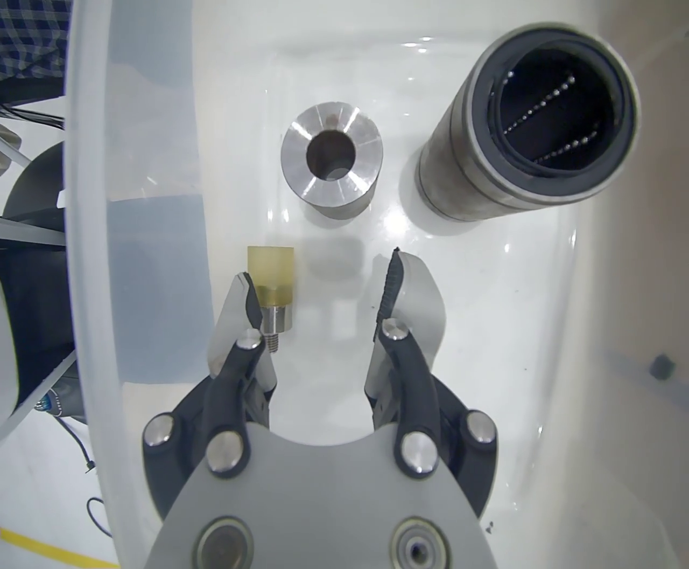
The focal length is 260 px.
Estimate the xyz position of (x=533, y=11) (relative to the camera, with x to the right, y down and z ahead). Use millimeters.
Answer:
(97, -127, 107)

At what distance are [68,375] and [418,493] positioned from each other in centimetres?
65.2

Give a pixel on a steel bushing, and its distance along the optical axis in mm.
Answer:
(331, 161), 107 mm

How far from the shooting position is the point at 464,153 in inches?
2.84

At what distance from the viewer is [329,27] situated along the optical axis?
128 millimetres

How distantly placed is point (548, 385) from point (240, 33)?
26.5 cm

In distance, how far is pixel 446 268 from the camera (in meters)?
0.14

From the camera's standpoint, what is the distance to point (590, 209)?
121mm

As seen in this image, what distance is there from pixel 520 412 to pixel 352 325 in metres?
0.11

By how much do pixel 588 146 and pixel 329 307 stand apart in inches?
4.99

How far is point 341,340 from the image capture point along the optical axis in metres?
0.15

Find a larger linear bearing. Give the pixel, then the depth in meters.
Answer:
(527, 124), 0.092 meters

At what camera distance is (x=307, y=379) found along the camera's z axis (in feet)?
0.52

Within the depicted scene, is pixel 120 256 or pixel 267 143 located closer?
pixel 267 143

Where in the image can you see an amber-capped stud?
(273, 286)

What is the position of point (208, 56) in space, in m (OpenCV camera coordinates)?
(-0.072, -0.125, 0.140)

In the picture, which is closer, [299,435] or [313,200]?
[313,200]

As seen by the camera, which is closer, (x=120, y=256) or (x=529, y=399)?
(x=529, y=399)

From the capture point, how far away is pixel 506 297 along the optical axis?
0.14m

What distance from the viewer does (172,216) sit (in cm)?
15.5
